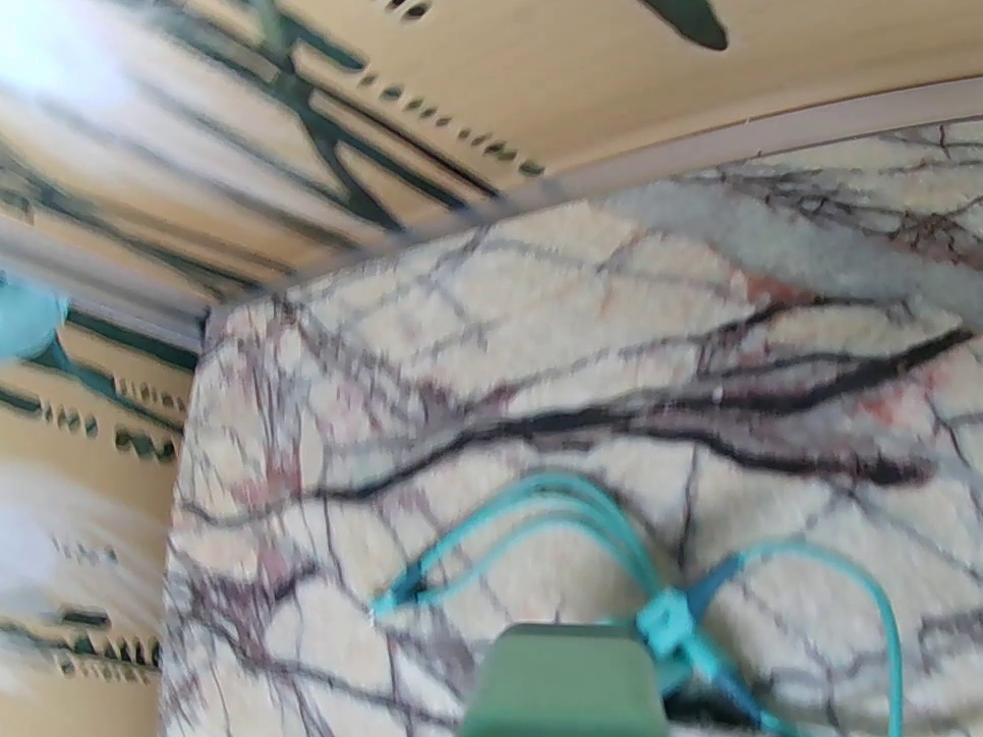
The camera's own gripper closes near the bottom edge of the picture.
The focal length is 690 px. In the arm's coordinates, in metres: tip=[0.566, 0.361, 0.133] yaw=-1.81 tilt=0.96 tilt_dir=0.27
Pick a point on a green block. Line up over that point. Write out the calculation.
Green block: at (566, 701)
Where the gripper would land: (814, 652)
Gap right in the picture ≈ 0.011 m (measured parallel to the ground, though from here the point appears left of the landing spot)
Gap up in the picture ≈ 0.008 m (measured parallel to the ground, though from here the point appears below the landing spot)
Picture right, in the arm's axes = (cos(yaw), sin(yaw)) = (cos(-1.81), sin(-1.81)) = (-0.237, -0.972)
Picture up, in the arm's axes = (-sin(yaw), cos(yaw)) = (0.972, -0.237)
Move = gap right × picture right + gap up × picture up = 0.011 × (-0.237, -0.972) + 0.008 × (0.972, -0.237) = (0.005, -0.013) m
Target = tip + move = (0.566, 0.361) + (0.005, -0.013) = (0.571, 0.348) m
Length of the move = √(0.005² + (-0.013)²) = 0.014 m
Lined up already (within 0.02 m)? 0.014 < 0.02, so yes
